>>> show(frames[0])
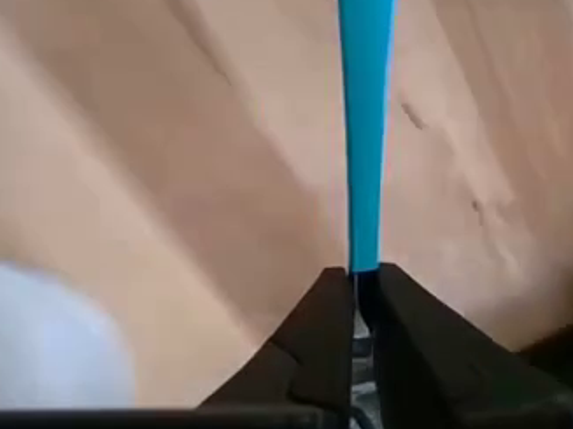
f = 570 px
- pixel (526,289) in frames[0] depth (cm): 18
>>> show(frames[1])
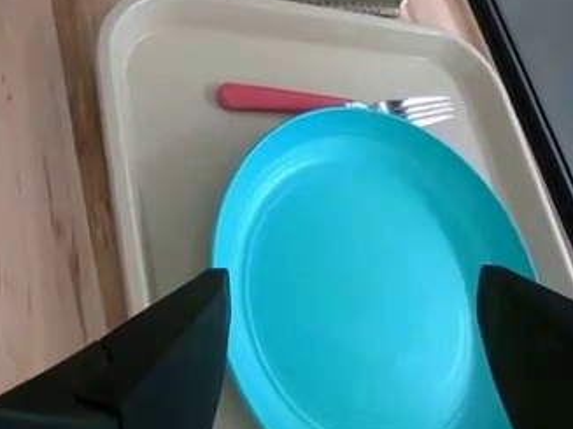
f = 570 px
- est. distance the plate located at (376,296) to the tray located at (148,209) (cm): 16
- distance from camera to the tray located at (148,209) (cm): 33
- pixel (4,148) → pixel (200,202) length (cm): 11
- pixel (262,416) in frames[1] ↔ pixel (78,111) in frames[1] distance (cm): 20
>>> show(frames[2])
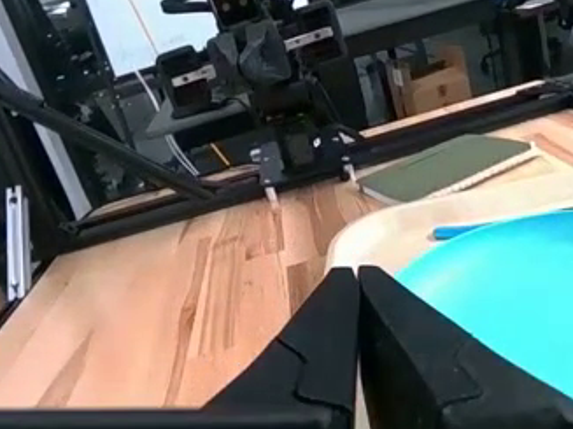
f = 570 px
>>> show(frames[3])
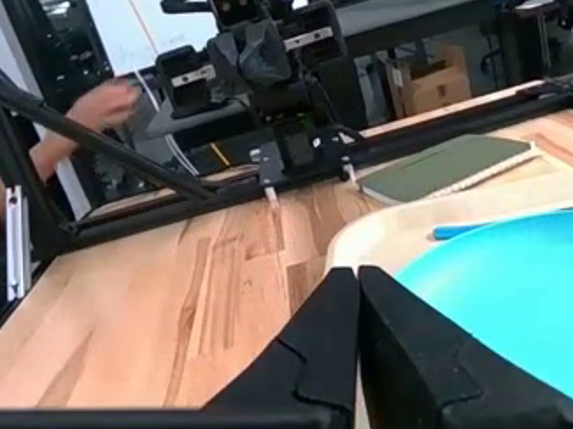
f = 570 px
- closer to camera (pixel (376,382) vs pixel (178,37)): pixel (376,382)
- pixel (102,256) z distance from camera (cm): 72
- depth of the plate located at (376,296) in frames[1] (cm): 37
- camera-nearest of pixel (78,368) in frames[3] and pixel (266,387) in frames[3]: pixel (266,387) in frames[3]
